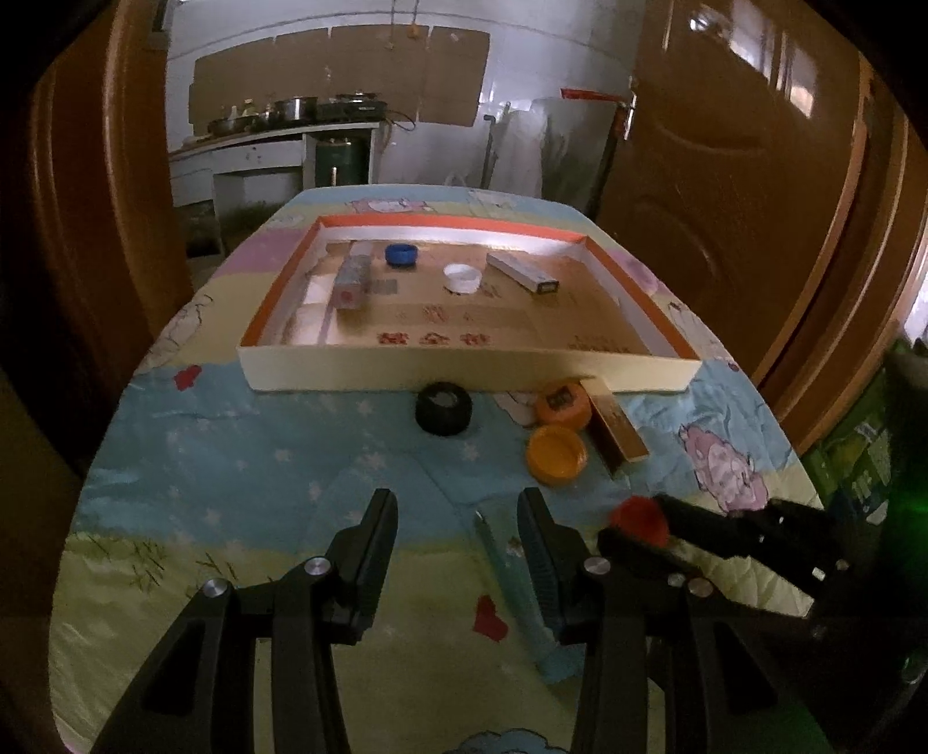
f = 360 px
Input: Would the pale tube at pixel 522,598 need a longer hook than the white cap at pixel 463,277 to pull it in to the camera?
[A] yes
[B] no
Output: B
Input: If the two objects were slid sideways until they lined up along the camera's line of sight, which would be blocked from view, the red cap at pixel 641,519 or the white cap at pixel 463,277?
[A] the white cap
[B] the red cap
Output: A
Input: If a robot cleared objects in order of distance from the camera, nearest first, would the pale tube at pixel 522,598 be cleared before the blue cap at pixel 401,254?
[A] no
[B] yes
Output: B
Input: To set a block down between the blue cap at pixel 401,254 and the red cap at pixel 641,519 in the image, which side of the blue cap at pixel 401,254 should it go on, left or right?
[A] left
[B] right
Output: B
